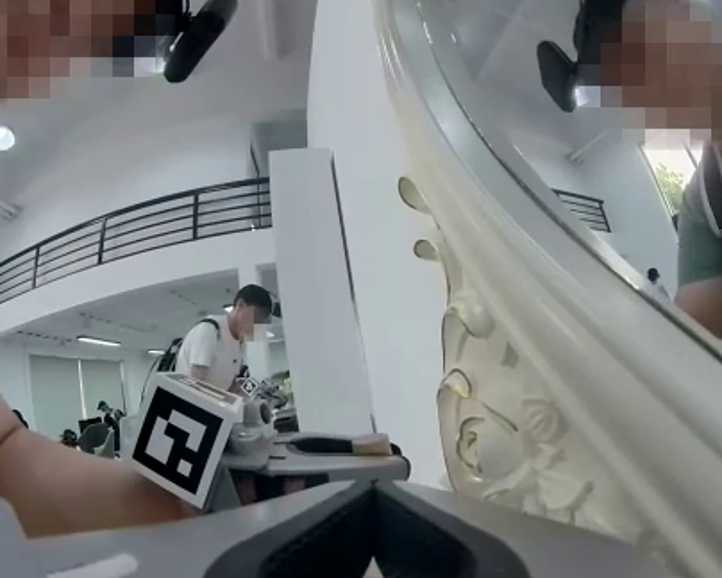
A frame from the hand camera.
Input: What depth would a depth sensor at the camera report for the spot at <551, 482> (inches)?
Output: 3.9 in
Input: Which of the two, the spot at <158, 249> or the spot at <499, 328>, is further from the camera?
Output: The spot at <158, 249>
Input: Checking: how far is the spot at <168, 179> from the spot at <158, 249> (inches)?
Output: 46.8 in
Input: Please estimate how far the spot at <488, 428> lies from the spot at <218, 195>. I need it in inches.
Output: 162.8 in
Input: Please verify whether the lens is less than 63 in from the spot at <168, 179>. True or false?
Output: False
